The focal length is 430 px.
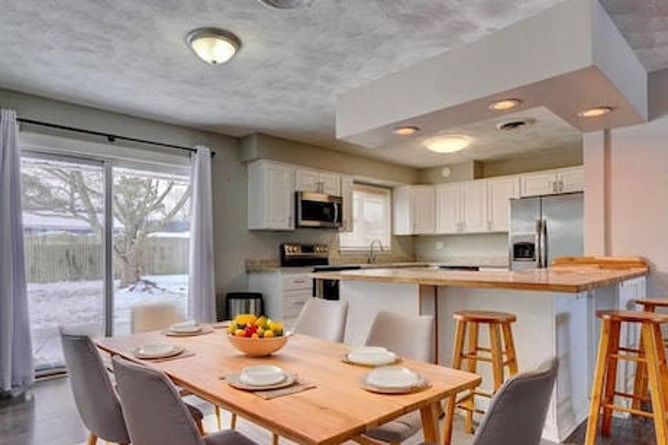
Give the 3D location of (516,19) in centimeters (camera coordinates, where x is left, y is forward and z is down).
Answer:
(-102, 254, -113)

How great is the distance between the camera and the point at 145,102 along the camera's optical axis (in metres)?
3.88

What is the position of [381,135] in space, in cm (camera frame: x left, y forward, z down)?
(-36, 338, -66)

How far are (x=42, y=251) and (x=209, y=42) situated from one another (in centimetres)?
248

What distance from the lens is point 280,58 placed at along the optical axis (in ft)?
10.1

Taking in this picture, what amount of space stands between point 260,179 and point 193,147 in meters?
0.82

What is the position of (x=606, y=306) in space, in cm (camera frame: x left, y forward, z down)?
(-192, 308, 60)

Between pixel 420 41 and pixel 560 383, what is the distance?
225 cm

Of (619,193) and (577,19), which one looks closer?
(577,19)

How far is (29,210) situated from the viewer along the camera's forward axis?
12.0 feet

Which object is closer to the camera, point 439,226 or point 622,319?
point 622,319

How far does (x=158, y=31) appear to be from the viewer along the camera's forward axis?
2.65 m

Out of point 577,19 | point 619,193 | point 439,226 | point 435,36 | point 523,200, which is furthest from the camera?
point 439,226

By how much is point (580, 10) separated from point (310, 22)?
4.65 ft

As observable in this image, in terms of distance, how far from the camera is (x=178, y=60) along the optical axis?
120 inches

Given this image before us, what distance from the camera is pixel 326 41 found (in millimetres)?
2825

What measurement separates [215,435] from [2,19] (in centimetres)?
261

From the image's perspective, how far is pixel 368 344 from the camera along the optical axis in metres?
2.22

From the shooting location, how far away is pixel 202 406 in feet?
9.52

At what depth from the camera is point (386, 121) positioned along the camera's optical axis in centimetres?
315

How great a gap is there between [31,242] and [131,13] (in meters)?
2.32

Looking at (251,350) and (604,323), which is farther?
(604,323)

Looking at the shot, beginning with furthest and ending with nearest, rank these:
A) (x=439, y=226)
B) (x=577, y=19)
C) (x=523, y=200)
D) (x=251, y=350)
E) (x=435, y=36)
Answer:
(x=439, y=226)
(x=523, y=200)
(x=435, y=36)
(x=577, y=19)
(x=251, y=350)
